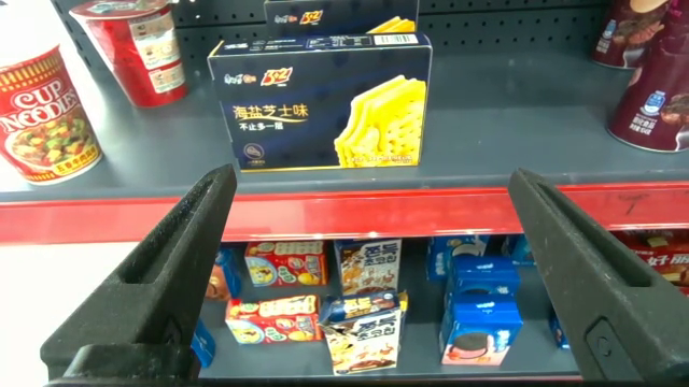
1. quick q: the point at (118, 141) under 6.2 in from the cam? Reply YES or NO.
NO
2. The point at (282, 85) or the point at (531, 96): which one is farther away from the camera?
the point at (531, 96)
3. Of the point at (264, 261) and the point at (621, 362), which sits deeper in the scene?
the point at (264, 261)
4. Compute the depth of the point at (266, 352) in camera coordinates. (in inches)
around 23.7 in
5. Compute the depth of the point at (67, 40) in camera coordinates. (in inches)
around 20.4 in
